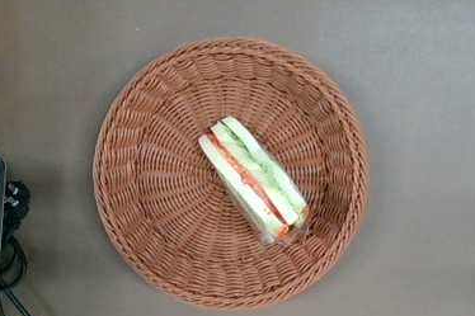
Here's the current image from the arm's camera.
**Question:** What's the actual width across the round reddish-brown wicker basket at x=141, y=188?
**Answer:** About 29.1 cm

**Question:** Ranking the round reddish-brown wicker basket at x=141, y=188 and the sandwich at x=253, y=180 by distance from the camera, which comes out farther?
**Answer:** The round reddish-brown wicker basket

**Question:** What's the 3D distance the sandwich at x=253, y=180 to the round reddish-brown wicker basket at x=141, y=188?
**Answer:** About 15.7 cm

